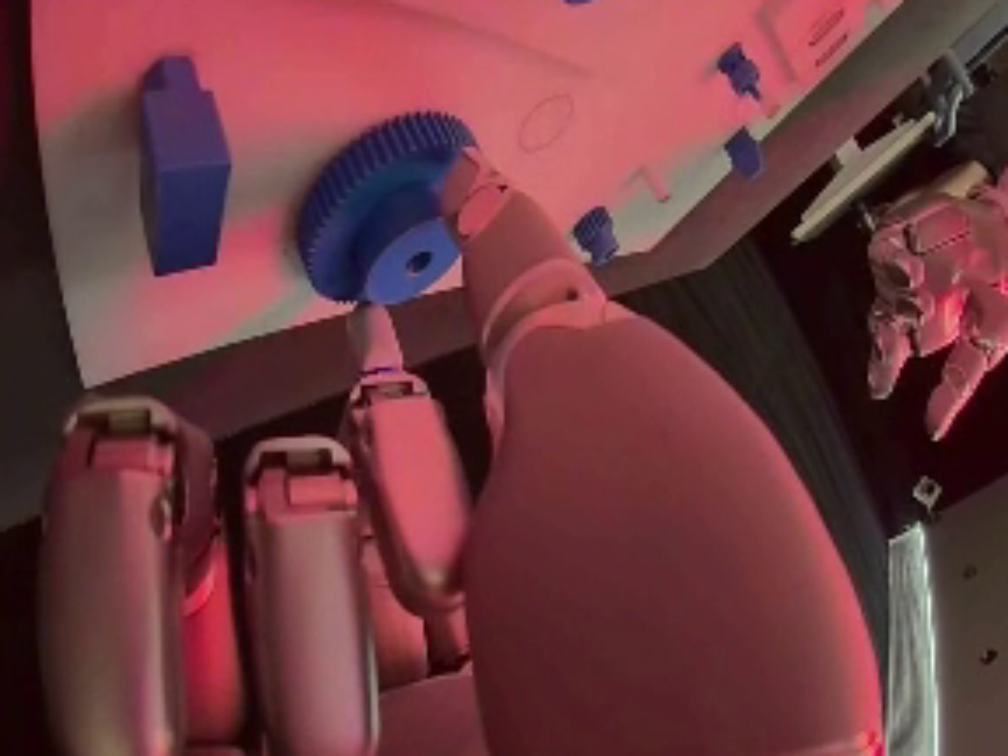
Okay, and how long is the blue block? Measure in millimetres. Answer: 31
Of the gear and the blue block, which one is farther from the camera? Answer: gear
I want to know how far the blue block is from the gear. Measure in millimetres. Answer: 65
